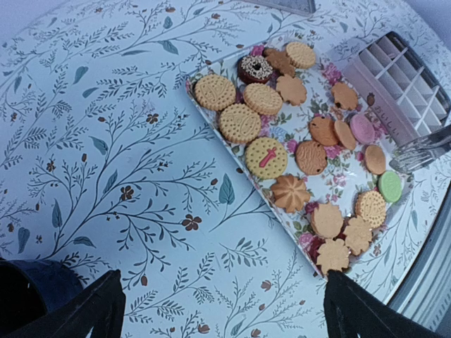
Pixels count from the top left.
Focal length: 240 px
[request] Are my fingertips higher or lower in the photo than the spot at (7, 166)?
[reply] lower
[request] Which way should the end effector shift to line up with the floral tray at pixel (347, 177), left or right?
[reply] right
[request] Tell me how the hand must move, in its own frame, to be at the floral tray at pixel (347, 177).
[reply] right 15.3 cm; down 4.4 cm; forward 17.8 cm
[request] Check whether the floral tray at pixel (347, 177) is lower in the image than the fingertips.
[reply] no
